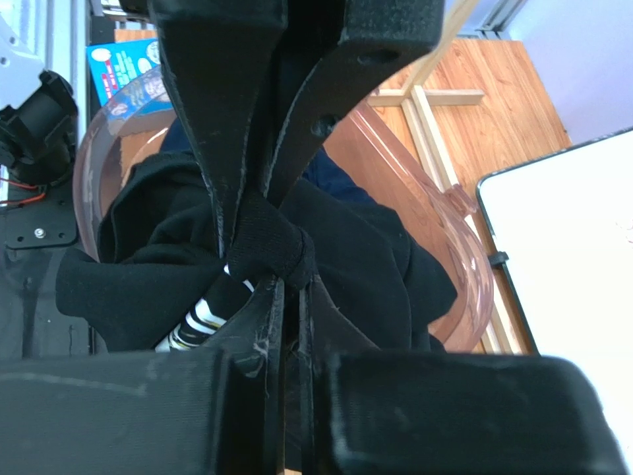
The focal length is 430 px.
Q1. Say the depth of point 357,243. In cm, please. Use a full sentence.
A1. From where the picture was taken, point 357,243 is about 20.7 centimetres away.

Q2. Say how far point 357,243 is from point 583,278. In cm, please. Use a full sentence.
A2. distance from point 357,243 to point 583,278 is roughly 44.1 centimetres

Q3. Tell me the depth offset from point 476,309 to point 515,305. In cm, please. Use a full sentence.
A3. The extra depth of point 515,305 over point 476,309 is 12.1 centimetres.

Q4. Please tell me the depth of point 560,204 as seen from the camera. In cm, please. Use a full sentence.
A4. The distance between the lens and point 560,204 is 55.3 centimetres.

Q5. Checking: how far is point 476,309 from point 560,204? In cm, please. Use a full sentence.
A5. Measured point to point, point 476,309 and point 560,204 are 22.5 centimetres apart.

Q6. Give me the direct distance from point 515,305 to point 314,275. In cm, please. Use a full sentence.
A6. As the crow flies, point 515,305 to point 314,275 is 49.2 centimetres.

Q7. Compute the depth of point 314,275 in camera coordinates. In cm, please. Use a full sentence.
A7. The z-distance from the camera to point 314,275 is 13.7 centimetres.

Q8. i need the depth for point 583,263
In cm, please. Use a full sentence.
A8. In camera coordinates, point 583,263 has a depth of 52.9 centimetres.

